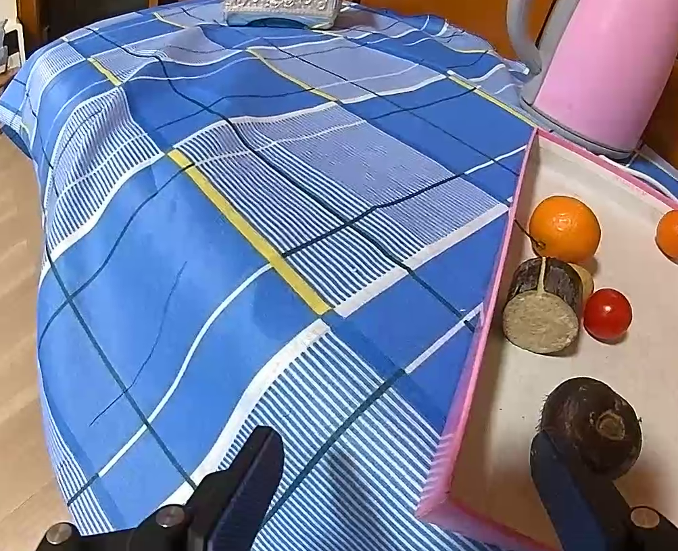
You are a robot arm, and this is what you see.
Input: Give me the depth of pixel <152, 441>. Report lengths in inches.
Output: 7.2 inches
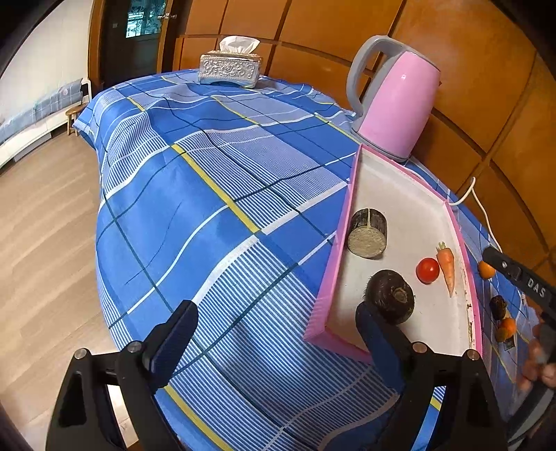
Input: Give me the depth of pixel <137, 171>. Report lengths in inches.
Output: 8.2 inches
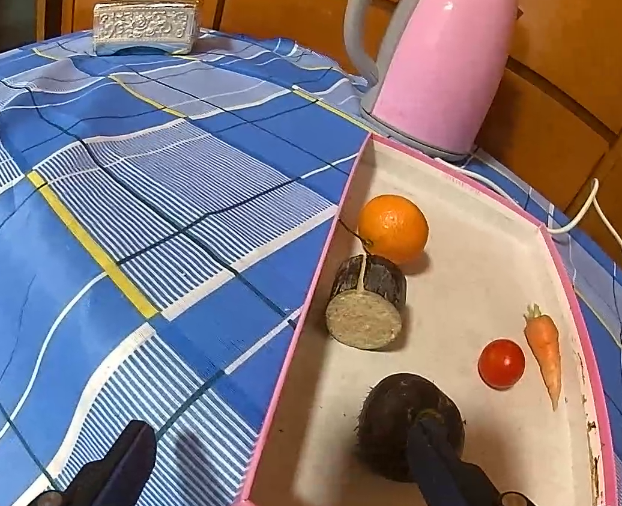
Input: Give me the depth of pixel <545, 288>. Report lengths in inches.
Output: 10.3 inches
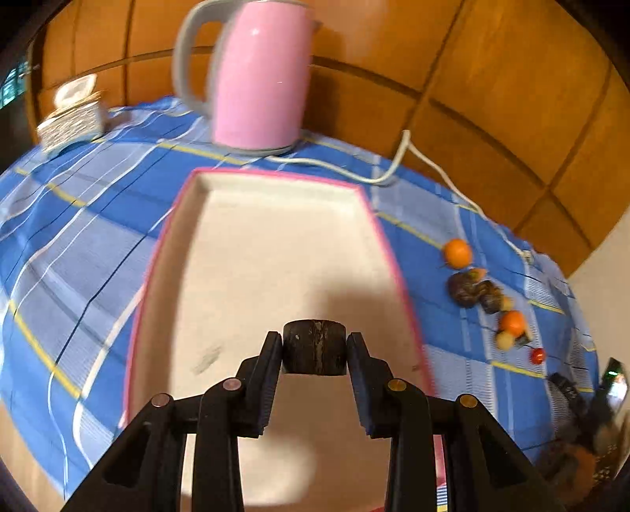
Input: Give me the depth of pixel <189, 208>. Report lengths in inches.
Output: 8.2 inches
